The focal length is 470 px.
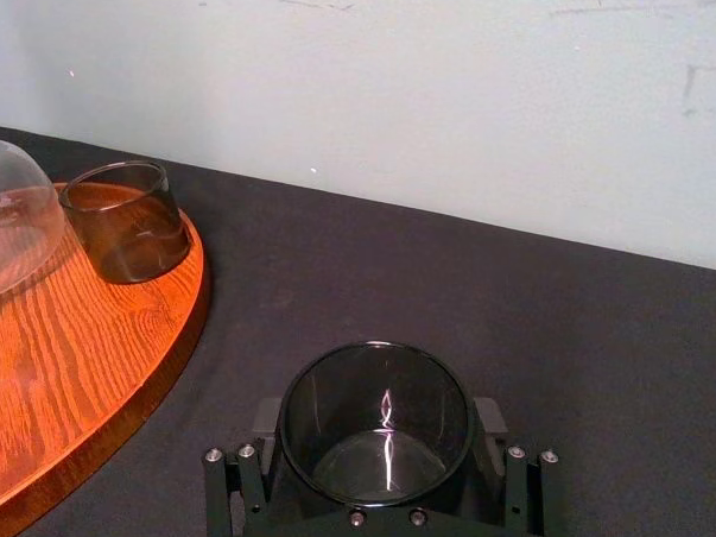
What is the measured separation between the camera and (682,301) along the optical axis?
10.66 inches

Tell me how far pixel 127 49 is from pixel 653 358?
0.490 m

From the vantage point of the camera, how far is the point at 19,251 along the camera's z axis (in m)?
0.305

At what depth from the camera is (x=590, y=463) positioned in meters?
0.197

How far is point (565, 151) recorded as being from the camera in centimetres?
30.8

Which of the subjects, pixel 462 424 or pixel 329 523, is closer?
pixel 329 523

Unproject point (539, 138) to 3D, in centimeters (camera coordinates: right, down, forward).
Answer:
(12.1, -8.7, 31.1)

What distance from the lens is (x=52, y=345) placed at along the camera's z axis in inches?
10.72

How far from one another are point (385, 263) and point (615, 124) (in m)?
0.167

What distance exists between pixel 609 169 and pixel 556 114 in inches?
1.96

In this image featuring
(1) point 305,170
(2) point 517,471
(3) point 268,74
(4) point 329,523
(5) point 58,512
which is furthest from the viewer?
(1) point 305,170

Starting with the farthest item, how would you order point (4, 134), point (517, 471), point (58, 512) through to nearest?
point (4, 134) → point (58, 512) → point (517, 471)

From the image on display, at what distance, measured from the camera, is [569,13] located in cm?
26.6

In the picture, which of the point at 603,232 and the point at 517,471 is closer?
the point at 517,471

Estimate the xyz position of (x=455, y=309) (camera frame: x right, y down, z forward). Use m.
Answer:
(0.058, 0.025, 0.279)

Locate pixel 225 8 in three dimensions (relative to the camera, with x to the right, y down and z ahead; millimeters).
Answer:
(-104, -203, 366)

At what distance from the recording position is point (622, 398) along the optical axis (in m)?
0.222

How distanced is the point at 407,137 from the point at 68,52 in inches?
14.84

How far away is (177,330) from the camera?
25.6cm

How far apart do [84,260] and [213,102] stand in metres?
0.181

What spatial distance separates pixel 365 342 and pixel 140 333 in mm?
156

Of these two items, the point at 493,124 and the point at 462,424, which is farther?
the point at 493,124

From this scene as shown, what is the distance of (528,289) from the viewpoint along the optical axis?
0.288 metres
